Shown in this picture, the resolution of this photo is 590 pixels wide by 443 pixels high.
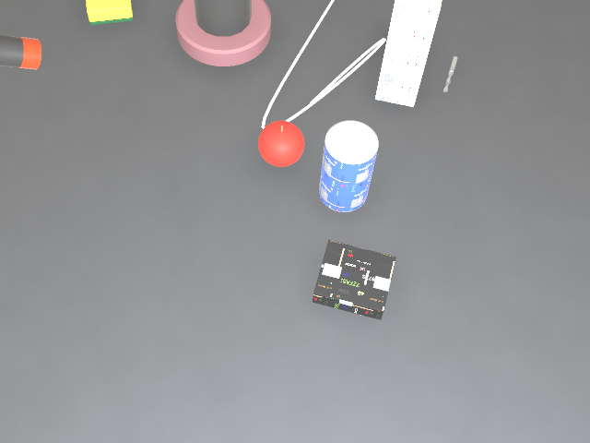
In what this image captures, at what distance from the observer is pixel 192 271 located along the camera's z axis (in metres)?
1.014

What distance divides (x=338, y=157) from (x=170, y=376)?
330 mm

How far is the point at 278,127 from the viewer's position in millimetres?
1061

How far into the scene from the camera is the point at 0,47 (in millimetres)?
755

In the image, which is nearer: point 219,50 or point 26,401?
point 26,401

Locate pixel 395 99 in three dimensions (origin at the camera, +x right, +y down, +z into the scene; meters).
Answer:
(0.146, -0.177, 1.154)

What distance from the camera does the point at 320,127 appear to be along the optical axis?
1.136 meters

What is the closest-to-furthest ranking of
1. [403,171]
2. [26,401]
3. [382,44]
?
1. [26,401]
2. [403,171]
3. [382,44]

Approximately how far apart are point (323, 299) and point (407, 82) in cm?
34.4

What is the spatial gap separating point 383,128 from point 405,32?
153 mm

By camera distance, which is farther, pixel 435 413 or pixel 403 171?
pixel 403 171

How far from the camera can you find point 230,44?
1161 mm

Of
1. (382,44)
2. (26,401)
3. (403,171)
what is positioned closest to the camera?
(26,401)

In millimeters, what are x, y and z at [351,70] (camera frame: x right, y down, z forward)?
(84, -224, 1186)

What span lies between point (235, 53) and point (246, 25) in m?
0.050

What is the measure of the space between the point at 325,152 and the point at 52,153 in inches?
15.29

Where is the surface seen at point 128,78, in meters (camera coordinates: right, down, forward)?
(-0.244, -0.208, 1.166)

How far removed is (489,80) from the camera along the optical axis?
46.96 inches

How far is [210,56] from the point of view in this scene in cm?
116.4

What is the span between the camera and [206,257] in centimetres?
102.5

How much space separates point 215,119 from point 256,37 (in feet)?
0.465

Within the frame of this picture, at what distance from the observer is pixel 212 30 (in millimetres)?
1161
